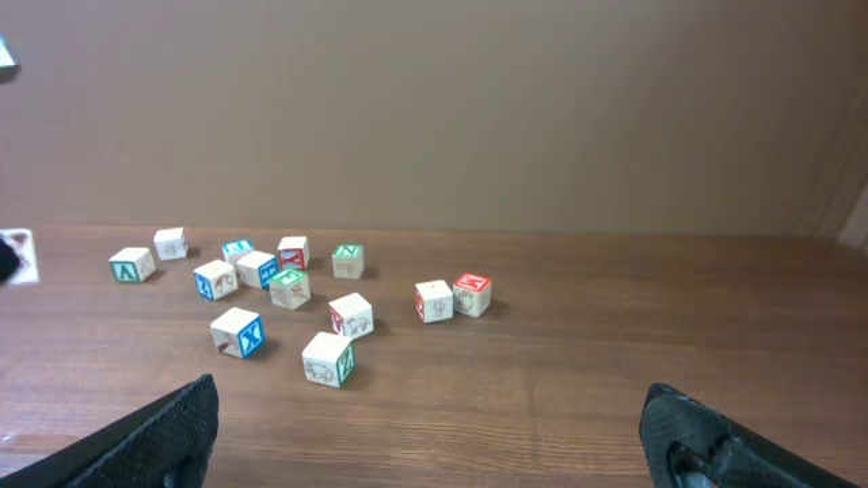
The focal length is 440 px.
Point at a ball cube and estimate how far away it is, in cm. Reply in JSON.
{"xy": [130, 263], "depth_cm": 49.1}
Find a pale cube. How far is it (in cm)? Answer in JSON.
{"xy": [436, 304], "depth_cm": 42.5}
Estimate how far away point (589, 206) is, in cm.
61.4
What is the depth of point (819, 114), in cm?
54.7
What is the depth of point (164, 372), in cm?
36.7
